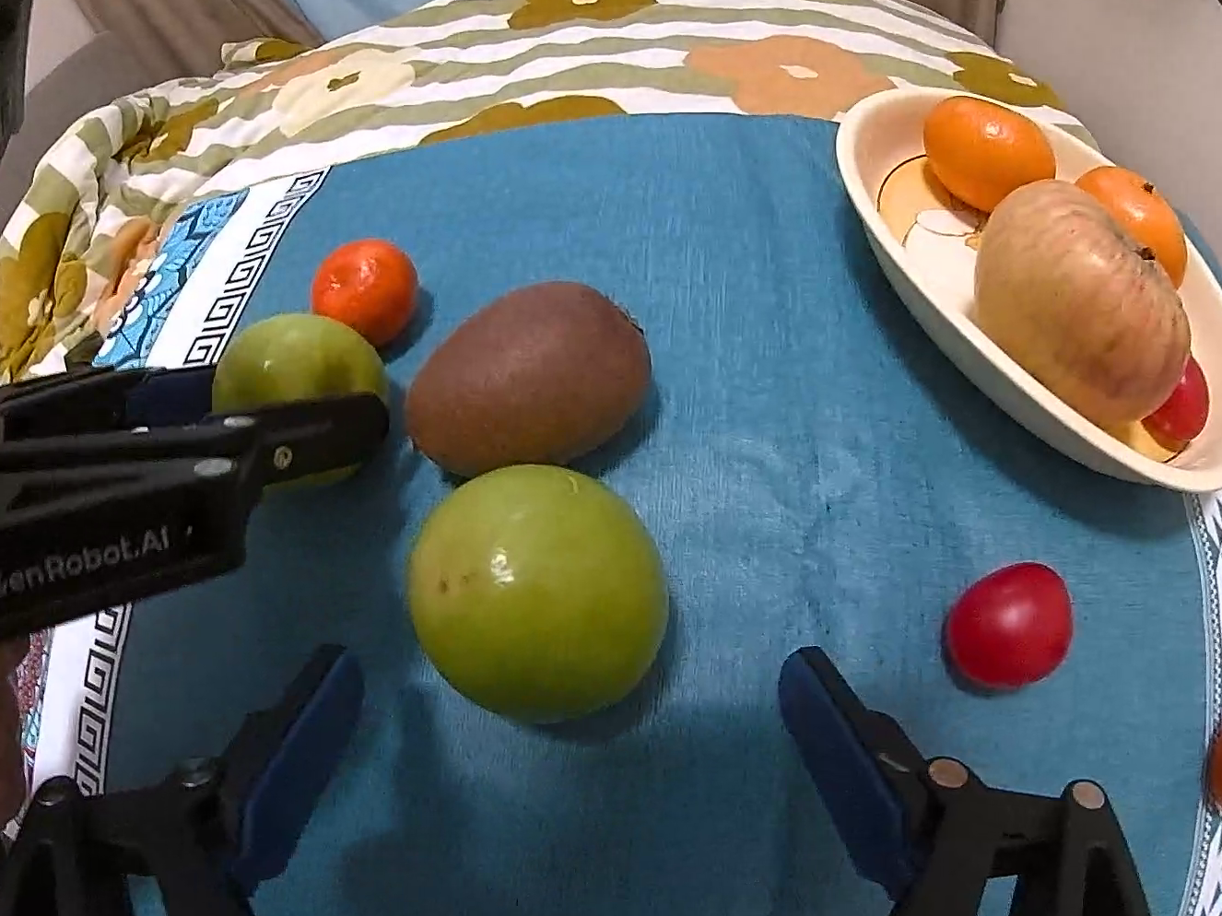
Query: Down or up: in the picture, where is the teal cloth at (635, 886) compared with the brown kiwi?
(A) down
(B) up
Result: A
Query: The red cherry tomato at (1008, 628) is fixed in place; which horizontal direction should the teal cloth at (635, 886) be shifted to reach it?
(A) left
(B) right
Result: B
Query: Is the 3 cm opening of the gripper too small for the brown kiwi?
(A) Yes
(B) No
Result: A
